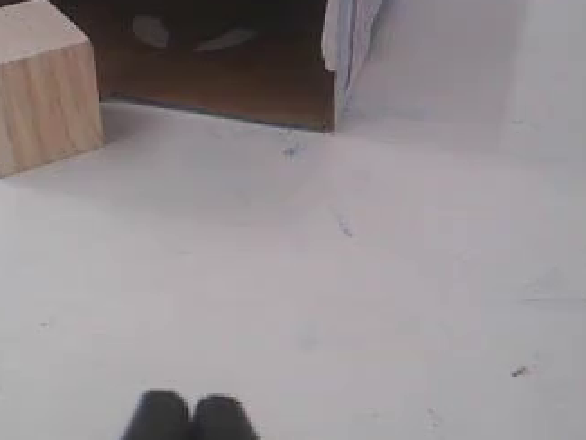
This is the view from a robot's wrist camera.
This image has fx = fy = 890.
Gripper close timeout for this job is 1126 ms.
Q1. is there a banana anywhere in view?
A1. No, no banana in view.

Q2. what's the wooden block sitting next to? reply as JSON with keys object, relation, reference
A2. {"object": "wooden block", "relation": "next to", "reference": "open brown box"}

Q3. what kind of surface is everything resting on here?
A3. It's a flat white surface with a few small dark scuffs and marks.

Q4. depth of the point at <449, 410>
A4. It's about 32.7 centimetres away.

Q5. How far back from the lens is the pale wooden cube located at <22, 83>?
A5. Its depth is about 41.2 centimetres.

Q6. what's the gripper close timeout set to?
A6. The gripper close timeout is 1126 ms.

